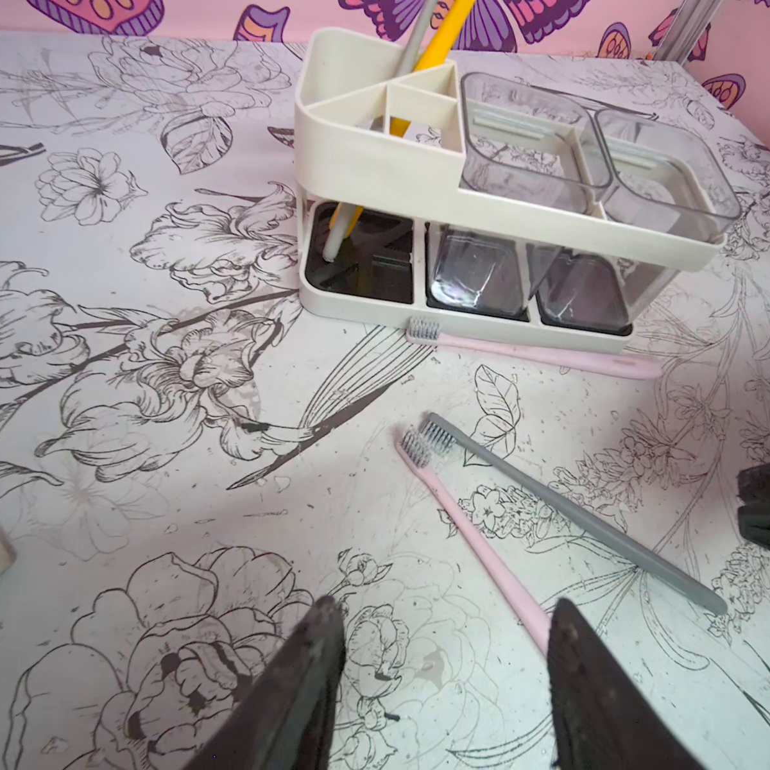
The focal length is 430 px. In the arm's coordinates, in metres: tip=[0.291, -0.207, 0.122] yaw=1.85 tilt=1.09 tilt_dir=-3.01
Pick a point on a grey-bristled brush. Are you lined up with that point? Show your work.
Grey-bristled brush: at (440, 431)
Spot straight below the gripper: (382, 656)
Offset right in the image ≈ 0.024 m
Offset up in the image ≈ 0.100 m
Image right, in the arm's axes = (cos(yaw), sin(yaw)) = (cos(1.85), sin(1.85)) = (-0.276, 0.961)
Image up, in the arm's axes = (-sin(yaw), cos(yaw)) = (-0.961, -0.276)
Move = offset right · image right + offset up · image up = 0.024 · (-0.276, 0.961) + 0.100 · (-0.961, -0.276) = (-0.103, -0.005) m
New position = tip + move = (0.291, -0.207) + (-0.103, -0.005) = (0.188, -0.212) m
Length of the move = √((-0.103)² + (-0.005)²) = 0.103 m
Lined up (within 0.02 m)? 0.103 ≥ 0.02, so no
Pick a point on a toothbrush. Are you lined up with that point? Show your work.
Toothbrush: at (633, 367)
Spot straight below the gripper: (382, 656)
Offset right in the image ≈ 0.161 m
Offset up in the image ≈ 0.162 m
Image right, in the arm's axes = (cos(yaw), sin(yaw)) = (cos(1.85), sin(1.85)) = (-0.276, 0.961)
Image up, in the arm's axes = (-sin(yaw), cos(yaw)) = (-0.961, -0.276)
Move = offset right · image right + offset up · image up = 0.161 · (-0.276, 0.961) + 0.162 · (-0.961, -0.276) = (-0.200, 0.110) m
New position = tip + move = (0.291, -0.207) + (-0.200, 0.110) = (0.091, -0.097) m
Length of the move = √((-0.200)² + 0.110²) = 0.228 m
Lined up (within 0.02 m)? 0.228 ≥ 0.02, so no
